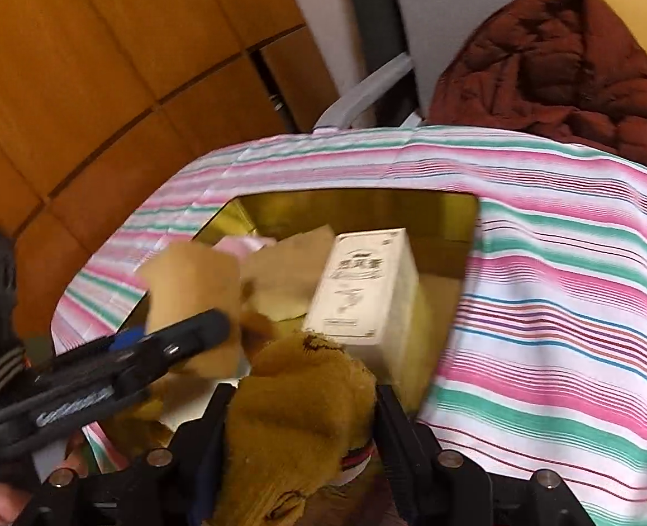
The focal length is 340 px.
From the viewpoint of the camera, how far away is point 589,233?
0.23 metres

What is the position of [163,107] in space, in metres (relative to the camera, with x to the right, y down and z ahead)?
(-0.426, -0.443, 0.806)

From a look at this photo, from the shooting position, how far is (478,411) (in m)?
0.17

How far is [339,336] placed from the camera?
19.0cm

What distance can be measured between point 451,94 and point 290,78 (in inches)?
25.60

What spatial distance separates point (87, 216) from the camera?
691 millimetres

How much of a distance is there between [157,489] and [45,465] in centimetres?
9.8

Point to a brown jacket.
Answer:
[571, 73]

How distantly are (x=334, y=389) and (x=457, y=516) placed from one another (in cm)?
5.0

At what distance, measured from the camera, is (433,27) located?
28.64 inches

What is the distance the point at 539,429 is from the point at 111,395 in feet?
0.70

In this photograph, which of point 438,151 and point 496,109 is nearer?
point 438,151

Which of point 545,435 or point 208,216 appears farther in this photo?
point 208,216

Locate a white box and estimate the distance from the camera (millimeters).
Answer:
(365, 291), 208 millimeters

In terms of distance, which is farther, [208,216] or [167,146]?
[167,146]

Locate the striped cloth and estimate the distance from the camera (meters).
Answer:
(583, 358), 0.165 meters

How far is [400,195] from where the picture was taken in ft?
0.91

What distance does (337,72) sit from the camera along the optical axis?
132.1 centimetres

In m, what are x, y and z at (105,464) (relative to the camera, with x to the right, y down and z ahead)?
(-0.205, 0.185, 0.234)

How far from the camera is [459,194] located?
0.796 feet
